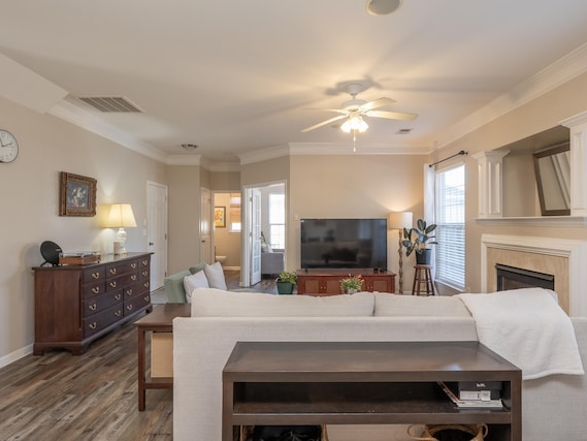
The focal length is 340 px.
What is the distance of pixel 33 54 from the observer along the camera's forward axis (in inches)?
113

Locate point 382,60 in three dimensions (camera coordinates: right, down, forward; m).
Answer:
(0.75, -1.35, 2.89)

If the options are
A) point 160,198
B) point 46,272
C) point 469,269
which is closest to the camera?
point 46,272

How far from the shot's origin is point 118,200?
205 inches

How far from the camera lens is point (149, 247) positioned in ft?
20.3

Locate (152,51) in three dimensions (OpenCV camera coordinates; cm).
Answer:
(-112, -135, 278)

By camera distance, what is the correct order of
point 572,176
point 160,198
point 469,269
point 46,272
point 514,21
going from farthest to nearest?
1. point 160,198
2. point 469,269
3. point 46,272
4. point 572,176
5. point 514,21

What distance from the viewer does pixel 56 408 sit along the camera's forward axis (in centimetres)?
252

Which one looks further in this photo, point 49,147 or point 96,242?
point 96,242

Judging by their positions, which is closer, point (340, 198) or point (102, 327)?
point (102, 327)

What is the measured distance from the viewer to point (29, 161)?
356 centimetres

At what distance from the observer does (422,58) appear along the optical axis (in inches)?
112

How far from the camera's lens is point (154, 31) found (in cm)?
249

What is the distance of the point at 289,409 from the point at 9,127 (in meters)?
3.64

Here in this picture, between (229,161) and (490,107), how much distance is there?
202 inches

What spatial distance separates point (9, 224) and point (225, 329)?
2.73m

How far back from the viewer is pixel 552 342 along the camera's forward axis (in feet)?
5.85

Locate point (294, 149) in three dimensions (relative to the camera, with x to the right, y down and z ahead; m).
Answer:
(0.02, -1.23, 5.93)

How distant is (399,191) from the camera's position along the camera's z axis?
5966mm

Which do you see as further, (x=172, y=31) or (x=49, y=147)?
(x=49, y=147)

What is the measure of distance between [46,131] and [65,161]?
0.40 metres

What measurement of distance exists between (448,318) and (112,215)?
4.44 meters

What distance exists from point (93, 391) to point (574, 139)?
4.36 metres
